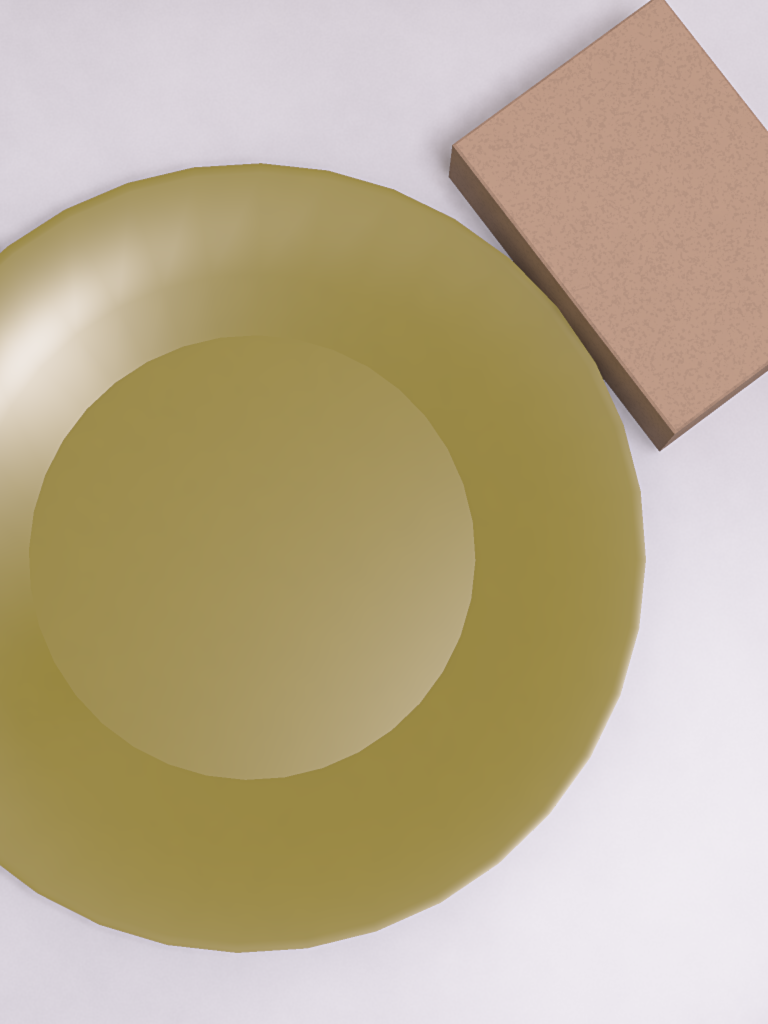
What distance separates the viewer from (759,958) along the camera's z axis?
2.301ft

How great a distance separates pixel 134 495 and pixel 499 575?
115mm

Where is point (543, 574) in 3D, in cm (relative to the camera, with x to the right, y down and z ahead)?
(4.9, 1.9, 70.3)

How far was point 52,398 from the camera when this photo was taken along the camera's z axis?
0.71m

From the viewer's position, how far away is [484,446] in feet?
2.33

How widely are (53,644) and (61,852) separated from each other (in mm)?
64

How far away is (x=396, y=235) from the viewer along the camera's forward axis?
27.95 inches

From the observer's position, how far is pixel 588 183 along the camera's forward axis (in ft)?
2.26

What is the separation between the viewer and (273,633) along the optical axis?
2.323ft

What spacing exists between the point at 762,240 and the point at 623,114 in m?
0.06

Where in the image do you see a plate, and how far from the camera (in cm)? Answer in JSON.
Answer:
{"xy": [294, 557], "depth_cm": 71.1}

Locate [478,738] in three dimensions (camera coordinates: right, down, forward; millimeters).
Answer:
(29, 68, 698)

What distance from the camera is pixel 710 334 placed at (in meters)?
0.68

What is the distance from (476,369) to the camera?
0.71 m

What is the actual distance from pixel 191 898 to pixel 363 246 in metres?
0.20
